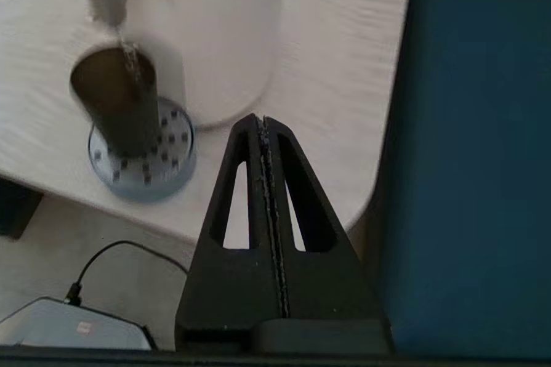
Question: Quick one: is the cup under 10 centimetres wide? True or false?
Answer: True.

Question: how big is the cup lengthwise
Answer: My estimate is 10.8 centimetres.

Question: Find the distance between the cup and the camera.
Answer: Maybe 37.9 centimetres.

